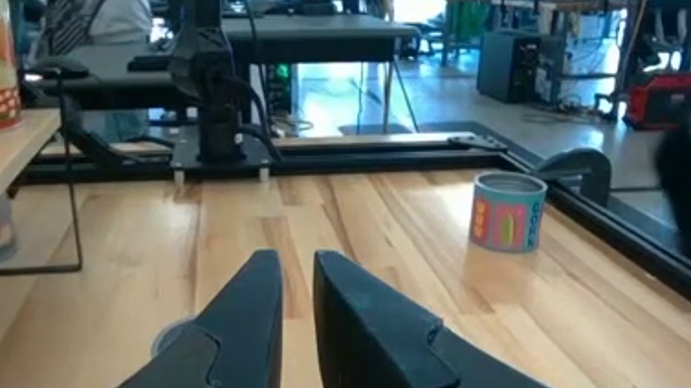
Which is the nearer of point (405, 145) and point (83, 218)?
point (83, 218)

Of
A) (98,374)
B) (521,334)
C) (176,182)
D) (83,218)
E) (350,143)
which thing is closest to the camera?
(98,374)

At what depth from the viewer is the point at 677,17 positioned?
4588 millimetres

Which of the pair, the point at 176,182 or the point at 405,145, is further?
the point at 405,145

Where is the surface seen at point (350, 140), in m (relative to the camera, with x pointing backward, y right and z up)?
(-0.883, 0.005, 0.080)

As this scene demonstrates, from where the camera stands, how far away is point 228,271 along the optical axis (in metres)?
0.518

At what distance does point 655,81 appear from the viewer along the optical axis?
4408mm

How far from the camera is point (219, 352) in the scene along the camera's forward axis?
6.7 centimetres

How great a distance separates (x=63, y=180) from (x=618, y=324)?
617 millimetres

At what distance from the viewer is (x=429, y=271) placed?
53.8 centimetres

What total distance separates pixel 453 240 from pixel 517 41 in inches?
187.60

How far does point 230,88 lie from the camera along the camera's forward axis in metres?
0.715

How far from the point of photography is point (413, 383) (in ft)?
0.218

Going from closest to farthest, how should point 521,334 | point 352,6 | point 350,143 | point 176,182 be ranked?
point 521,334, point 176,182, point 350,143, point 352,6

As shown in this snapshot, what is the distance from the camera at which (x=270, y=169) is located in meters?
0.765

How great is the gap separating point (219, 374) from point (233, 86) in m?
0.683

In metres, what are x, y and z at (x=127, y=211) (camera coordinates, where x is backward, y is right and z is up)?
(-0.634, -0.244, -0.020)

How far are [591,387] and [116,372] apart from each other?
304 mm

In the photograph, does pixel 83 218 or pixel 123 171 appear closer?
pixel 83 218

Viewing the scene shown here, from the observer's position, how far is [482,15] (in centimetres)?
533.9

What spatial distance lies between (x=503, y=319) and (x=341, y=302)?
1.332 feet

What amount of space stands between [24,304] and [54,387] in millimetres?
117

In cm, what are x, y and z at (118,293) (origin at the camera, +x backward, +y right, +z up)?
(-47.2, -18.9, -8.3)
